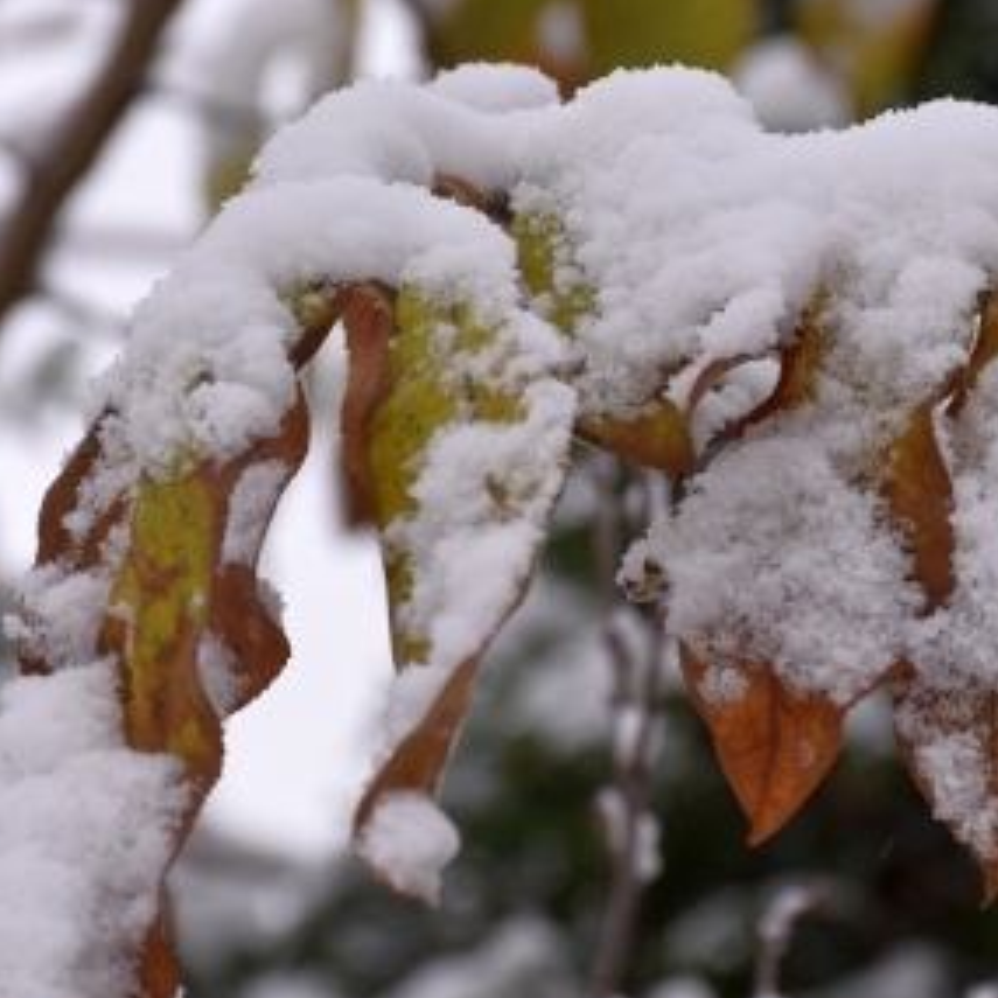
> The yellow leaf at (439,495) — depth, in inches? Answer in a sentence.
Looking through the camera, the yellow leaf at (439,495) is about 13.9 inches away.
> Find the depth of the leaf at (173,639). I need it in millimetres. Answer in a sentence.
The leaf at (173,639) has a depth from the camera of 356 millimetres.
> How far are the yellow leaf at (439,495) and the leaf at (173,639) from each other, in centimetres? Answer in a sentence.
The yellow leaf at (439,495) and the leaf at (173,639) are 4.1 centimetres apart.
